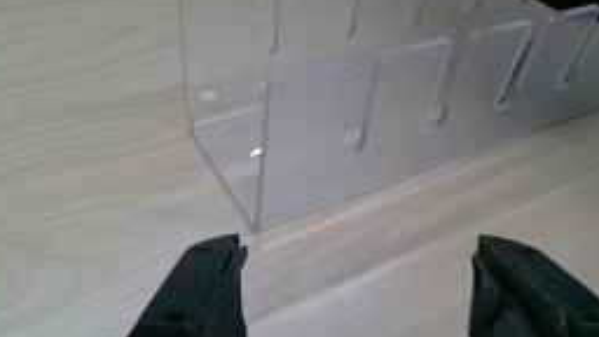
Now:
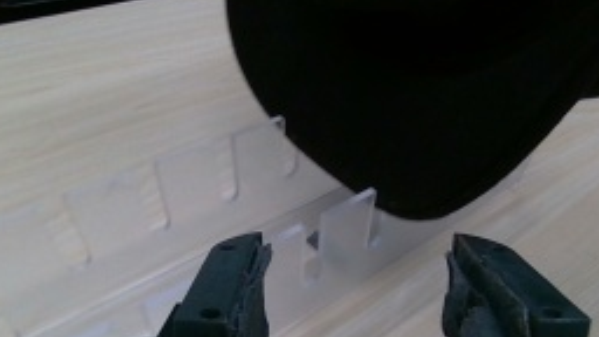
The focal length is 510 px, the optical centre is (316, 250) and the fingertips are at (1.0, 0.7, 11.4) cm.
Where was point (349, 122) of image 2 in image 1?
out of view
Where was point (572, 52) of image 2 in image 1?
out of view
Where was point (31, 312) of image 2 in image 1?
[209, 101]
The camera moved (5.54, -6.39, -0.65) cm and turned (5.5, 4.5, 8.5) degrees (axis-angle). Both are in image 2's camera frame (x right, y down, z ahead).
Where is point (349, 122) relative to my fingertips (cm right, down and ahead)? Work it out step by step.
Match in image 1: out of view, so can't triangulate
Depth ≈ 22.1 cm
Right of the camera = (x − centre x) × depth ÷ focal length = (349 − 316) × 22.1 ÷ 510 = 1.4 cm
Down from the camera = (y − centre y) × depth ÷ focal length = (122 − 250) × 22.1 ÷ 510 = -5.5 cm
From the fingertips = (right, down, depth) − fingertips = (1.4, -5.5, 22.1) − (1.0, 0.7, 11.4) = (0.4, -6.2, 10.7) cm
Between the fingers? no
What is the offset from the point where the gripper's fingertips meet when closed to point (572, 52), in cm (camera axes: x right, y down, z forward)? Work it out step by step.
Match in image 1: out of view, so can't triangulate
Depth ≈ 14.6 cm
Right of the camera = (x − centre x) × depth ÷ focal length = (572 − 316) × 14.6 ÷ 510 = 7.3 cm
Down from the camera = (y − centre y) × depth ÷ focal length = (52 − 250) × 14.6 ÷ 510 = -5.7 cm
From the fingertips = (right, down, depth) − fingertips = (7.3, -5.7, 14.6) − (1.0, 0.7, 11.4) = (6.3, -6.4, 3.2) cm
Between the fingers? no
